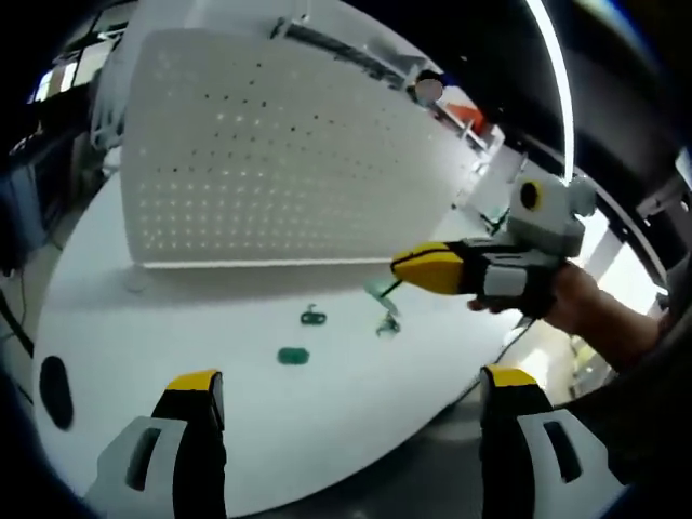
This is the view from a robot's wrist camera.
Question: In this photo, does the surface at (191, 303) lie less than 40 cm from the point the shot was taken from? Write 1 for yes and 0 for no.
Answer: 1

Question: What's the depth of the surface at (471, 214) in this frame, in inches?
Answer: I'd estimate 82.7 in.

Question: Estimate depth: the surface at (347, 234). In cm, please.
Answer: Around 47.9 cm.

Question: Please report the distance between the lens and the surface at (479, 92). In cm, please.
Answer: 258.5 cm from the camera.

